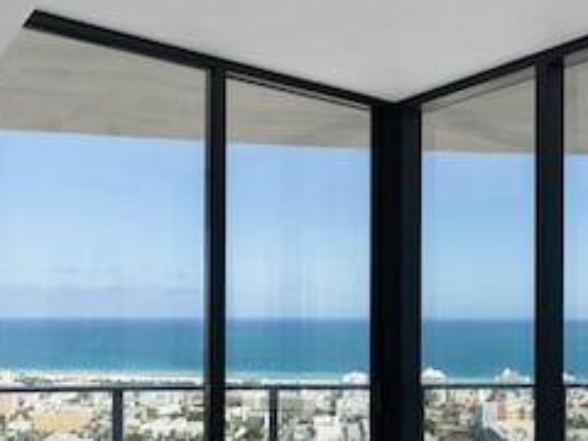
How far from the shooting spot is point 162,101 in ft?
12.7

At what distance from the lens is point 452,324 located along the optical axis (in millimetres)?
4195

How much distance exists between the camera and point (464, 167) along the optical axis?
4.24 m

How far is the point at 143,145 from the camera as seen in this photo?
3.80 meters

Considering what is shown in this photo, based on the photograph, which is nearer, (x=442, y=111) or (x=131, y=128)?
(x=131, y=128)

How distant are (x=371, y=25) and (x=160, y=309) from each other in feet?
5.50

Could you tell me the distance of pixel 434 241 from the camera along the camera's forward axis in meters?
4.35

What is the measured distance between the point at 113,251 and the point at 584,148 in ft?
7.56

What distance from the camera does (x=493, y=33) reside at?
347cm

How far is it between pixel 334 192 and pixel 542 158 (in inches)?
51.1

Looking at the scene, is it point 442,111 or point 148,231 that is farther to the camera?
point 442,111

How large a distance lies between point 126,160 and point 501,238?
1.96 m

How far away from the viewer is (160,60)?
385 centimetres

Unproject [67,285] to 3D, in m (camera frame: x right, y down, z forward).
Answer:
(-1.01, 0.31, 3.55)

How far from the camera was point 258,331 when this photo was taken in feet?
13.4

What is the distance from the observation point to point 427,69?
4014mm

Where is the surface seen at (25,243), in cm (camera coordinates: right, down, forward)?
(-116, 12, 348)

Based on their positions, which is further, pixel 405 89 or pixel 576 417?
pixel 405 89

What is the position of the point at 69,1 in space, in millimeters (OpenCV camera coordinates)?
(-888, -870, 3333)

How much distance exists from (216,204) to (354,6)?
1.22 metres

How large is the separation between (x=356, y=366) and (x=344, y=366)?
0.27 feet
